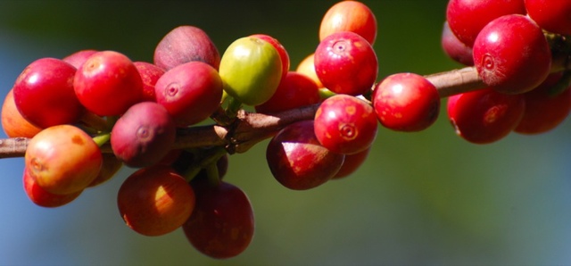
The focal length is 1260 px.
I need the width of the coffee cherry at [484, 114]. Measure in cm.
1.4
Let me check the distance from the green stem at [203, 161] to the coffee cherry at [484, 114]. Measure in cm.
5.5
